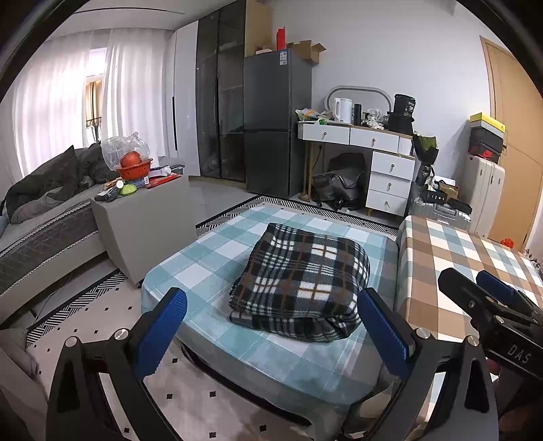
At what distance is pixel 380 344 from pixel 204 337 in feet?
0.81

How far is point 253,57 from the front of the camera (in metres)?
1.27

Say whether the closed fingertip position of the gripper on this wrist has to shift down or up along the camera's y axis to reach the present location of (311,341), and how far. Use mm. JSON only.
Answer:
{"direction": "down", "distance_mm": 108}

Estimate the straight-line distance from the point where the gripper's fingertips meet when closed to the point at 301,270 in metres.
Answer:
0.13

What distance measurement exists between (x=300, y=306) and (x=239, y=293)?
0.08m

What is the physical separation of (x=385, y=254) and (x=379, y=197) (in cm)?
108.3

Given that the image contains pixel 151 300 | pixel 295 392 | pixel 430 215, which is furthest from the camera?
pixel 430 215

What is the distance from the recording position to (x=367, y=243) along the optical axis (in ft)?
1.56

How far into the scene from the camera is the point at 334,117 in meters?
1.27

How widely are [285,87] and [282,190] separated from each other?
0.85m

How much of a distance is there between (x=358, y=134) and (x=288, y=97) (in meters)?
0.59

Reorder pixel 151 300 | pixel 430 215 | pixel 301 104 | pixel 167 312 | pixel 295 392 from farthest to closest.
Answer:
pixel 301 104, pixel 430 215, pixel 151 300, pixel 295 392, pixel 167 312

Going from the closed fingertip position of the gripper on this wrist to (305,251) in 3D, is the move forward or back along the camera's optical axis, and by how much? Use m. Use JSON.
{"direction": "forward", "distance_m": 0.146}

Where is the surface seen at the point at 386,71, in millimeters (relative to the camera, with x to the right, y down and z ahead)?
(986, -1364, 1170)

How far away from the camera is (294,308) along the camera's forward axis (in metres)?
0.22

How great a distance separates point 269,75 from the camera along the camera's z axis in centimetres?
130.4

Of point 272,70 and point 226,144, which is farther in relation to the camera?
point 226,144

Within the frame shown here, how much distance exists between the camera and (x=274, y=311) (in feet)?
0.75

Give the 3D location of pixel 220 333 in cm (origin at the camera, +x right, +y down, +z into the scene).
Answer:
(-6.8, 14.0, 26.3)

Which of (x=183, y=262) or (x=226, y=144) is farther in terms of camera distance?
(x=226, y=144)

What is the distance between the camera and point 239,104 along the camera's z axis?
5.262 ft

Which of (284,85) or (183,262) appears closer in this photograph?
(183,262)

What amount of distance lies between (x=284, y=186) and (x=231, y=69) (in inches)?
47.87

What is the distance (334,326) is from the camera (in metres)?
0.22

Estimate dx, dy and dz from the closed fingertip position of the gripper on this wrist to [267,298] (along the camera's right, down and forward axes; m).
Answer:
(-0.002, 0.041, 0.104)

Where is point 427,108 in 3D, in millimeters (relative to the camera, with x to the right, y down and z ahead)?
(1303, -1025, 1140)

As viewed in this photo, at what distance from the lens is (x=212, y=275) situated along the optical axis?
1.226ft
